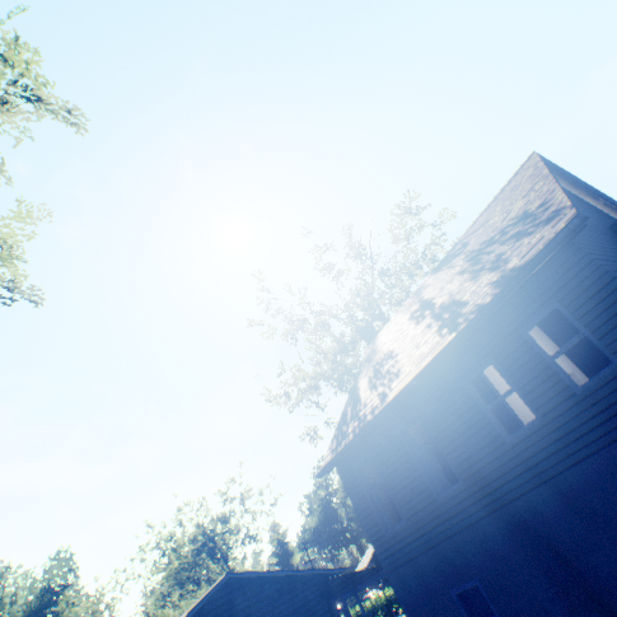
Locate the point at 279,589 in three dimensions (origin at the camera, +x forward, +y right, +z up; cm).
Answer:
(2239, -145, -1424)

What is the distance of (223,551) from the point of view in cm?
6085

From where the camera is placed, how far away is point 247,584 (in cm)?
2189

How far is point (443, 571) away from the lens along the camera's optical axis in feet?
36.6

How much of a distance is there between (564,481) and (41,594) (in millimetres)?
109048

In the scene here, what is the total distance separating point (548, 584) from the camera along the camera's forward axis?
9071 mm

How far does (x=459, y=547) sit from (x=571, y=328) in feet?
20.2

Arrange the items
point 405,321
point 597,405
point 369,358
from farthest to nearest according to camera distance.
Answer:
point 369,358 > point 405,321 > point 597,405

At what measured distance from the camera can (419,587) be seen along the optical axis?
1182cm

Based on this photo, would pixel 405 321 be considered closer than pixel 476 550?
No

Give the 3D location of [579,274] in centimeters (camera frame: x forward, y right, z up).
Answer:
(811, 549, 72)

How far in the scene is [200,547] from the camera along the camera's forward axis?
59.5 metres

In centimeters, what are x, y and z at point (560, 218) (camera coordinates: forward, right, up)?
(839, 535, 194)

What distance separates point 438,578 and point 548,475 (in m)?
4.56

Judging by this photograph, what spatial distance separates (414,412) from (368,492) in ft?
11.3

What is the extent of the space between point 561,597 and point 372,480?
5.63 meters

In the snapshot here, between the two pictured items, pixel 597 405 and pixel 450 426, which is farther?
pixel 450 426

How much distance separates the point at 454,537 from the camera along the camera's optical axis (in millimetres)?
10826

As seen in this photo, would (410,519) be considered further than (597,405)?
Yes

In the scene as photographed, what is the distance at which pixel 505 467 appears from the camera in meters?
9.64

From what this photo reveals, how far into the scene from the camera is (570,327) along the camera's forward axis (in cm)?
870

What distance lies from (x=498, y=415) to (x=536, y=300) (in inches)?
119

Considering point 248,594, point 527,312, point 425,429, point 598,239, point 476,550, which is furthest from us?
point 248,594
